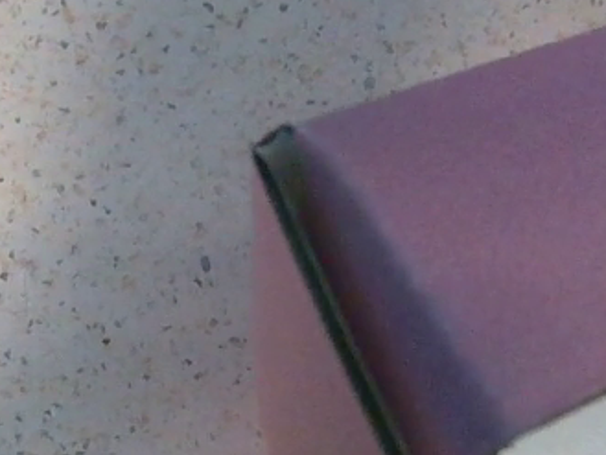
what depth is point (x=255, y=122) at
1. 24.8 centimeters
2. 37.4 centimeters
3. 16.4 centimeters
1
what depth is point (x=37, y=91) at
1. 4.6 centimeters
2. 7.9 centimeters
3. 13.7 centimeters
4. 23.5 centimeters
4
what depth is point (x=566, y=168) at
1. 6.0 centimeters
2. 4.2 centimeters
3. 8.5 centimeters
1
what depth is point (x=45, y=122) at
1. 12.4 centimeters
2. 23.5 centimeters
2
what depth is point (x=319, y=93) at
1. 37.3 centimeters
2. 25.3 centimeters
2
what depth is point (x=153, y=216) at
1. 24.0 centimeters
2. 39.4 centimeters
1
